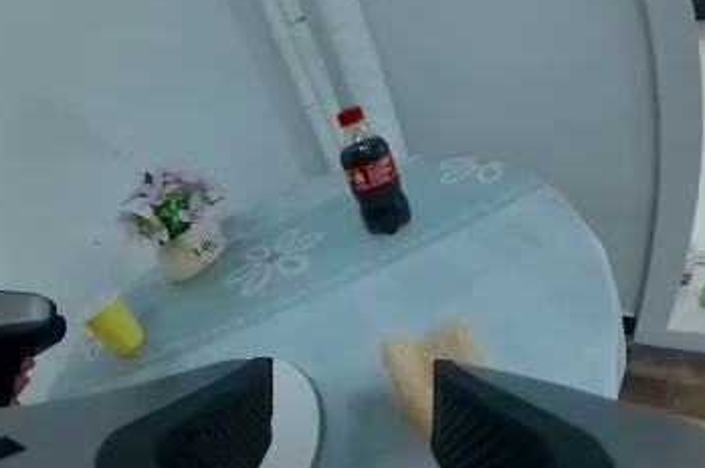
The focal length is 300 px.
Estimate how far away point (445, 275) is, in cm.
28.3
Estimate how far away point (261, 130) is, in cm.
100.1
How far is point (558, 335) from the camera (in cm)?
17.8
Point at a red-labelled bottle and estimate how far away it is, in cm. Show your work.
Location: (368, 164)
Edge pixels: (348, 110), (393, 231)
Span in pixels = sqrt((393 - 348)^2 + (231 - 110)^2) = 129 px
Real span ≈ 15.7 cm
Depth = focal length * real span / span in pixels = 300 * 15.7 / 129 = 36.5 cm
